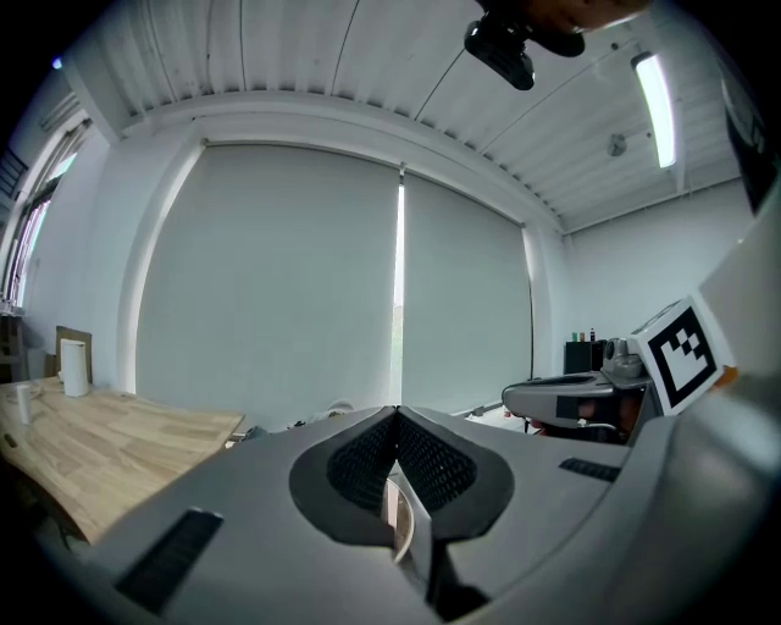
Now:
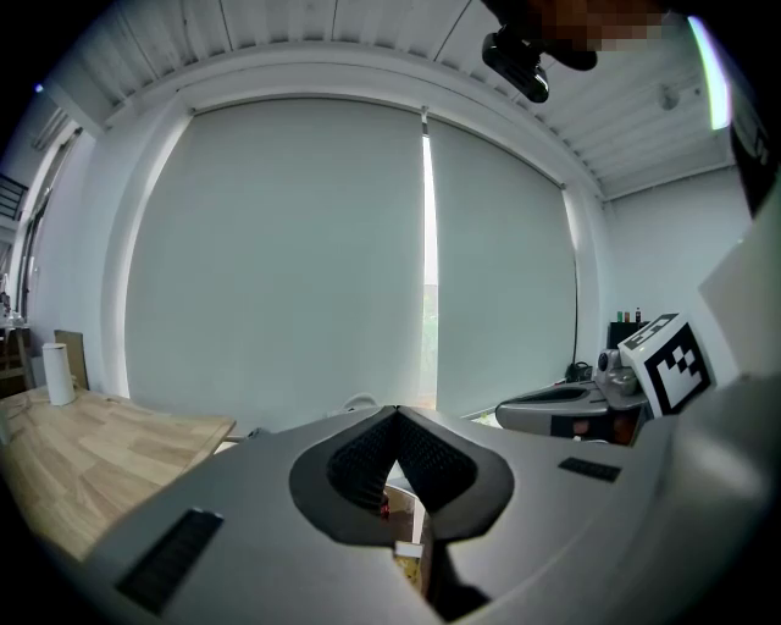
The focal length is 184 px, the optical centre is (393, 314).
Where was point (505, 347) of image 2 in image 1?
[461, 364]
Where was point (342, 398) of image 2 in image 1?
[325, 403]
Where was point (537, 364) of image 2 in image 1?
[492, 379]
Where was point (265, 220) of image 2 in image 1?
[271, 259]
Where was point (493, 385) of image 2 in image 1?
[451, 395]
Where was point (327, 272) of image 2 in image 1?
[318, 304]
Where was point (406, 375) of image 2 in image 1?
[378, 385]
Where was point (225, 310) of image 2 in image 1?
[235, 328]
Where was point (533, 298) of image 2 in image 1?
[487, 324]
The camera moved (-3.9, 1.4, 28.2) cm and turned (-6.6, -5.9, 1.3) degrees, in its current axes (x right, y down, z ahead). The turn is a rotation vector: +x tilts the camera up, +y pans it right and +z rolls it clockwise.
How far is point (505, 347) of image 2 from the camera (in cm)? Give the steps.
Same point in image 1: (461, 364)
Lens distortion: too large to triangulate
Depth by eye ≈ 106.6 cm
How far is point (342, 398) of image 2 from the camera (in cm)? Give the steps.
Same point in image 1: (325, 403)
Lens distortion: too large to triangulate
Depth by eye ≈ 83.4 cm
